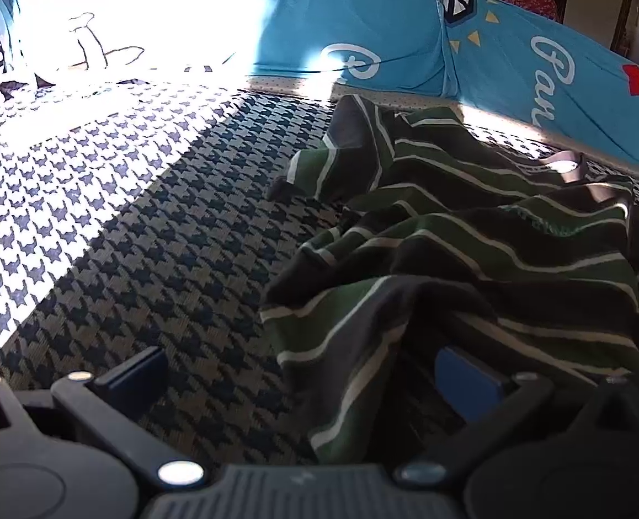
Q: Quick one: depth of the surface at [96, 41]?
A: 0.484 meters.
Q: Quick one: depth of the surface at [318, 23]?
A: 0.481 meters.
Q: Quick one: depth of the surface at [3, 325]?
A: 0.195 meters.
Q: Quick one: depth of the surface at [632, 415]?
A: 0.067 meters.
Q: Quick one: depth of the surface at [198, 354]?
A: 0.212 meters.
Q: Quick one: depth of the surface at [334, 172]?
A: 0.325 meters.
